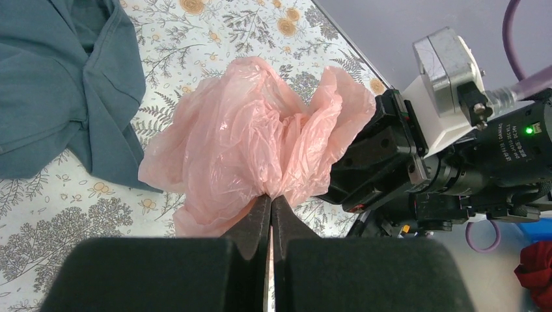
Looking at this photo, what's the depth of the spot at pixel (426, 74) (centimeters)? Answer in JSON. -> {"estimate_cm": 17.0}
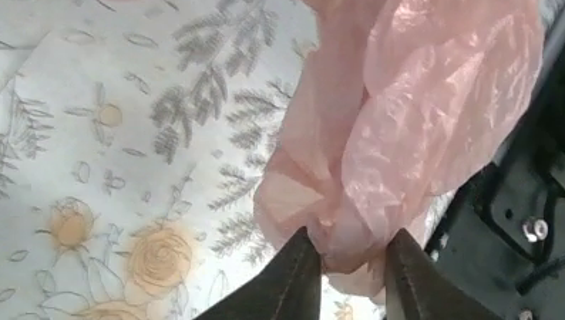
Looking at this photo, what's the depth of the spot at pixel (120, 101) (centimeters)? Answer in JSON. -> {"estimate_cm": 26.6}
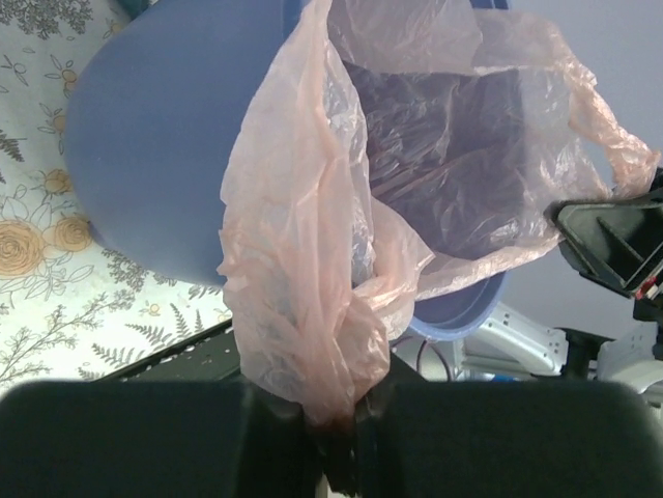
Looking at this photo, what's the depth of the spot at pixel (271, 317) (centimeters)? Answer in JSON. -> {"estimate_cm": 9.0}
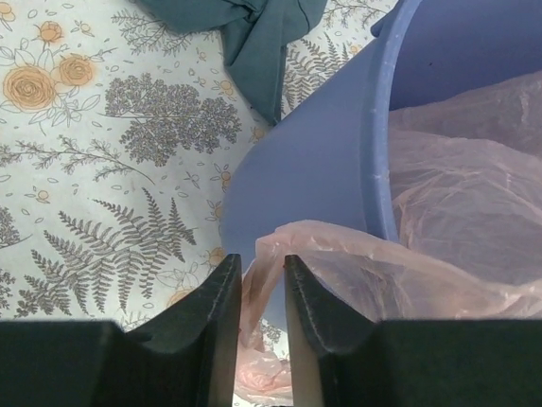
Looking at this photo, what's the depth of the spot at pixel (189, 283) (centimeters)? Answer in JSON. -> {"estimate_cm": 37.7}
